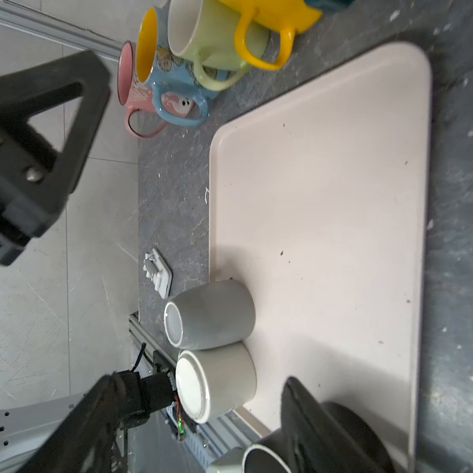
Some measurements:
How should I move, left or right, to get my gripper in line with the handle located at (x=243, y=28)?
Right

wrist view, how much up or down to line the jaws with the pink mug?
Up by 87 millimeters

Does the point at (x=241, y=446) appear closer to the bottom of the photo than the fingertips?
Yes

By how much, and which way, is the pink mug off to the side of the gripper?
Left by 94 millimeters

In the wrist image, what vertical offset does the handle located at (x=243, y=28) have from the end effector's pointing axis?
Up by 138 millimeters

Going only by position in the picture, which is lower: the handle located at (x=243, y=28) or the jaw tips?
The jaw tips

